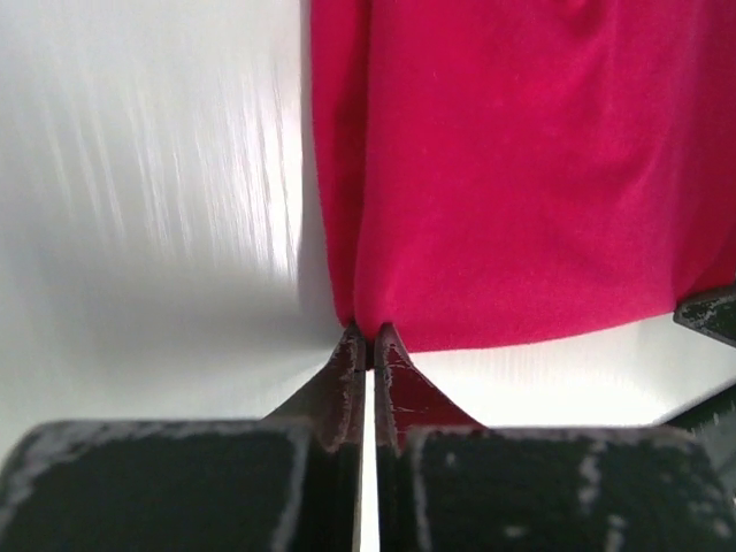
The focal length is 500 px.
Question: which is deeper the point at (477,75) or the point at (238,50)
Answer: point at (477,75)

Question: The point at (421,70) is less than 19 cm from camera, true?
Answer: yes

Question: How far is the point at (58,407) from where the picture was taken? [centimeters] No need to be exact. Digits only.
Answer: 12

Question: how far apart the point at (477,75) and the point at (58,407)
[centimeters] No need to be exact. Digits only.
Answer: 14

Question: If you measured from the camera, would the point at (273,113) or the point at (672,405) be closer?
Answer: point at (273,113)

Question: Calculate the distance from the point at (672,405) to the point at (273,113). [centimeters] No need to be exact. Digits only.
Answer: 27

Question: What distance is the point at (116,340) from the camera at? [centimeters] No need to be exact. Digits only.
Answer: 12

